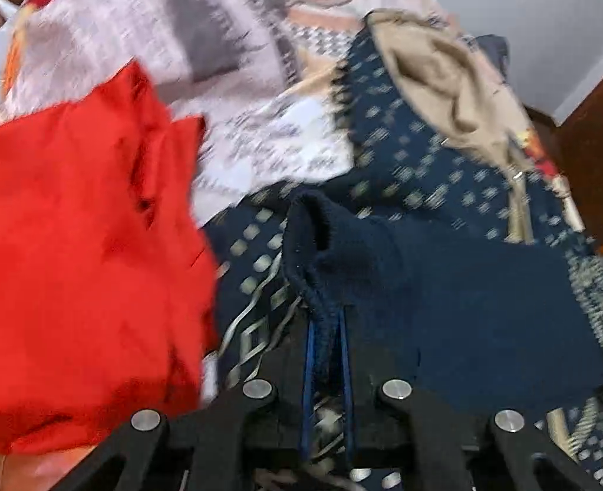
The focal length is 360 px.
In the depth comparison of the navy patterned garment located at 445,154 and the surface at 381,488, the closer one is the surface at 381,488.
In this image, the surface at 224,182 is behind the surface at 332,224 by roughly 115 millimeters.
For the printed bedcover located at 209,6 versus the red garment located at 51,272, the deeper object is the printed bedcover.
